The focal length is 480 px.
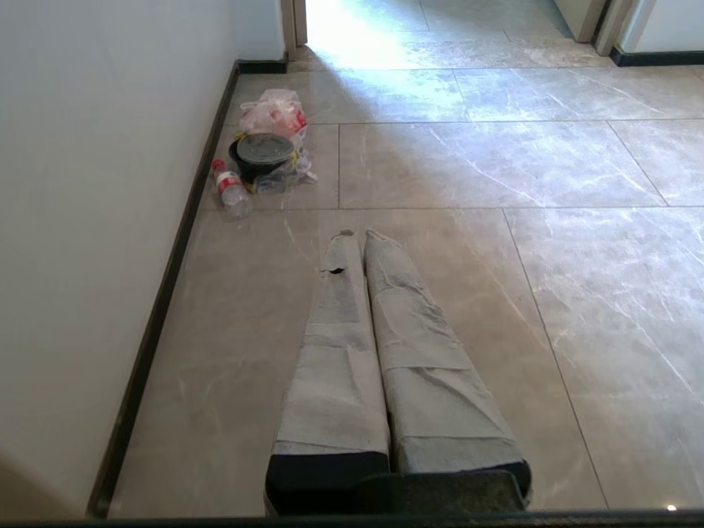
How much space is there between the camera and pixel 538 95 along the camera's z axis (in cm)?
163.0

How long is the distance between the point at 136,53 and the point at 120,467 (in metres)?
0.73

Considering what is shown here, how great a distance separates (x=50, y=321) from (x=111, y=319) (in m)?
0.17

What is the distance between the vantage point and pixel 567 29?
202.0cm

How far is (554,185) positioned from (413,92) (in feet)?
2.01

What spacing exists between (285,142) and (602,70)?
122.8 centimetres

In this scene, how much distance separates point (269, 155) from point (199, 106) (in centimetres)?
24.8

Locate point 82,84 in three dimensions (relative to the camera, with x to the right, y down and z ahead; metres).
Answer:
(-0.394, -0.262, 0.672)

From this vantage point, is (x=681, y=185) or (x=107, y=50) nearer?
(x=107, y=50)

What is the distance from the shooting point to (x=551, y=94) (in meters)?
1.64

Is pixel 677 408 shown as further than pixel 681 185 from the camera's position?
No

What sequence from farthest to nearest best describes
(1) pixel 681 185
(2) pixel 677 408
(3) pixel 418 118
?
(3) pixel 418 118, (1) pixel 681 185, (2) pixel 677 408

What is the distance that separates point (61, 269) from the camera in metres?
0.62

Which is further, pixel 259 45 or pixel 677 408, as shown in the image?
pixel 259 45

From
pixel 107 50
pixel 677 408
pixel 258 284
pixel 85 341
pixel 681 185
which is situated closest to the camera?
pixel 85 341

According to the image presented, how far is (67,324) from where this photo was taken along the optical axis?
0.63 m

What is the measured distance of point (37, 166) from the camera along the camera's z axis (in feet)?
1.86

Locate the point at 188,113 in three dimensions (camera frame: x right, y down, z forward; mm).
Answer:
(-408, -375, 1167)

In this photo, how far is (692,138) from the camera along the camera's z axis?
56.96 inches

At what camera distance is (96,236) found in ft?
2.34

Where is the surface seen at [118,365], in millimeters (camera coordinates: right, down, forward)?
(-397, 173, 780)

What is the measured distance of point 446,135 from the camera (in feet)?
4.77

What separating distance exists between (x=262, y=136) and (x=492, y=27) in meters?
1.29
